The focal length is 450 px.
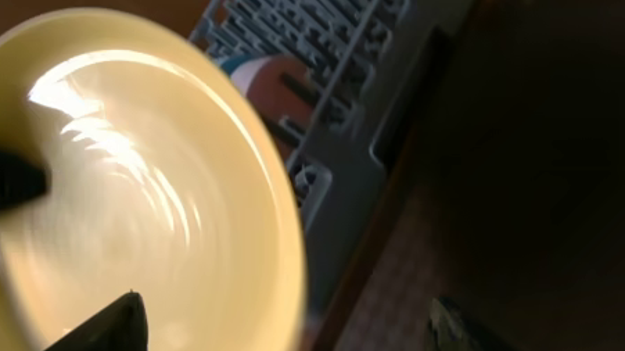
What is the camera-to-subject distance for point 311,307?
0.408 m

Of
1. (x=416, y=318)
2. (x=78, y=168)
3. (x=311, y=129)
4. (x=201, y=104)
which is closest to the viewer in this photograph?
(x=201, y=104)

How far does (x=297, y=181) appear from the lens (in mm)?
394

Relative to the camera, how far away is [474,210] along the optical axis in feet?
1.150

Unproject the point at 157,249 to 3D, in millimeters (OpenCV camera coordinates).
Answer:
(-72, 34, 204)

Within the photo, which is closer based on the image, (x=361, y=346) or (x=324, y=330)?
(x=361, y=346)

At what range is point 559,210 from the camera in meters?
0.308

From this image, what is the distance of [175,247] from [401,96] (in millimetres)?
293

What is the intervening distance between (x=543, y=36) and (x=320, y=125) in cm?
19.6

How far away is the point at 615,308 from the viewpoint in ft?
0.859

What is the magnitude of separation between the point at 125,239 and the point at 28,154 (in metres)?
0.064

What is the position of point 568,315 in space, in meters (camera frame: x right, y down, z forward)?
(0.150, 0.082, 0.275)

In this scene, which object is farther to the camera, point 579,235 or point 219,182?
point 579,235

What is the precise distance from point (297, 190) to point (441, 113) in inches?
5.89

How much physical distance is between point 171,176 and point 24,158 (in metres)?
0.076

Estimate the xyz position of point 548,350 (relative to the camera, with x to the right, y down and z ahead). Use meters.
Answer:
(0.137, 0.102, 0.275)

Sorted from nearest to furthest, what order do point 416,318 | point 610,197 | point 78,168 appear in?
point 78,168, point 610,197, point 416,318

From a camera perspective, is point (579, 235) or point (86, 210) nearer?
point (86, 210)

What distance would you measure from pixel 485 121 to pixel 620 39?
10.5 cm

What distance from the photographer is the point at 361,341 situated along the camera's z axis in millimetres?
365

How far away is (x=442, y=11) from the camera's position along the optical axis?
17.62 inches

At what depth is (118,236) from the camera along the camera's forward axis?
0.209 meters

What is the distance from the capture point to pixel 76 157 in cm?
20.8
